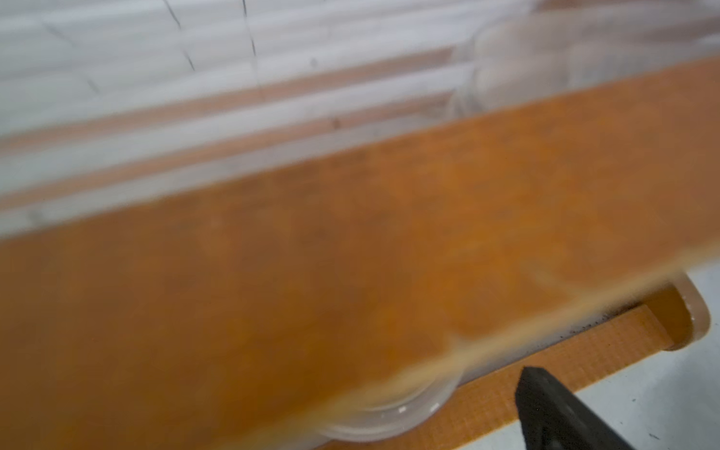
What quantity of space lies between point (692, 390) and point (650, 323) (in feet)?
0.142

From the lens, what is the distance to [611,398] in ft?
0.587

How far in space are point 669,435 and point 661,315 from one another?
0.054m

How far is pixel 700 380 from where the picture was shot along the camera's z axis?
19.0cm

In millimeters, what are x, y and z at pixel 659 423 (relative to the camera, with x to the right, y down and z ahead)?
(146, 91, 179)

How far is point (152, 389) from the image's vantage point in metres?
0.083

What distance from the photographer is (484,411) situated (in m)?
0.155

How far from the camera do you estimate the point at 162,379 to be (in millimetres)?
85

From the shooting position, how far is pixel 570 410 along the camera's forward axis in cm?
8.7

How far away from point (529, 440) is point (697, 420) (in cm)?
14.9

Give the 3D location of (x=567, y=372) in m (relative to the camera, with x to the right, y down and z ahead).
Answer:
(0.095, 0.064, 0.165)

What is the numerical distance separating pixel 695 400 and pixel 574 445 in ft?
0.537

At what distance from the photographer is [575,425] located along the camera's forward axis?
81 mm

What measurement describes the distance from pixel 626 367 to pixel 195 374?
0.686ft

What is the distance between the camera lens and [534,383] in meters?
0.096

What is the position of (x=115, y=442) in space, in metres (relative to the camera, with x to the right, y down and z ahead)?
(-0.061, 0.050, 0.077)

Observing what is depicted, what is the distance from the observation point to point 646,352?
17.2 centimetres
